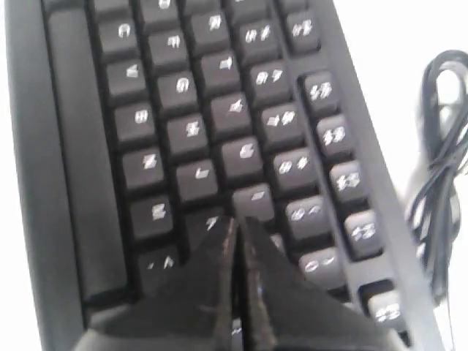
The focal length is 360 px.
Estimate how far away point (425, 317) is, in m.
0.13
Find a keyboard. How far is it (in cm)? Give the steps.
Position in the image: (183, 131)
Opposite edges: (18, 175), (388, 175)
Size in the image = 388 - 18 = 370 px
True size: about 14.7 cm
Depth = focal length * true size / size in the image = 360 * 14.7 / 370 = 14.3 cm
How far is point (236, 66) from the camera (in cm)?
15.1
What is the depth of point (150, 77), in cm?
15.0
